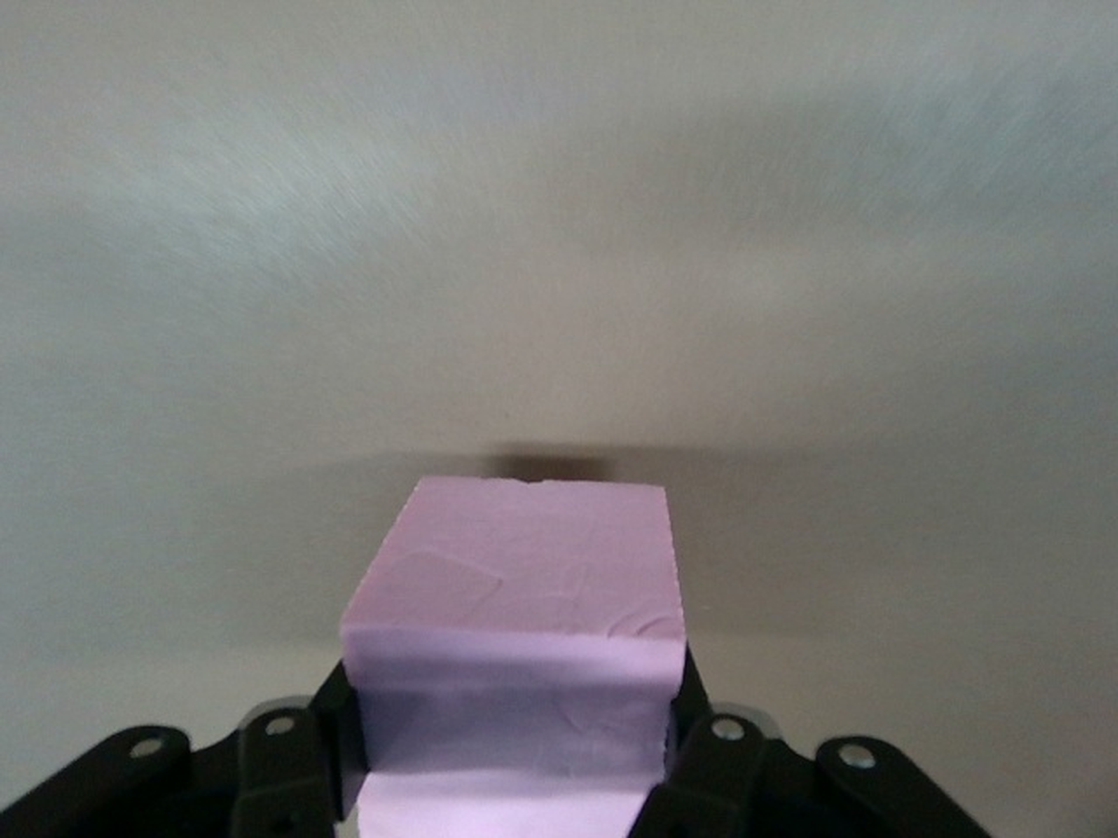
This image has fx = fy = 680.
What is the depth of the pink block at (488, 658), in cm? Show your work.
Physical size ≈ 6.3 cm
Edge pixels: (345, 658), (682, 658)
Size in the image = 682 - 345 = 337 px
Depth = focal length · physical size / size in the image = 680 · 6.3 / 337 = 12.7 cm
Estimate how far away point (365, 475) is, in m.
0.209
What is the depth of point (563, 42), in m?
0.164
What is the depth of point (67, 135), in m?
0.181
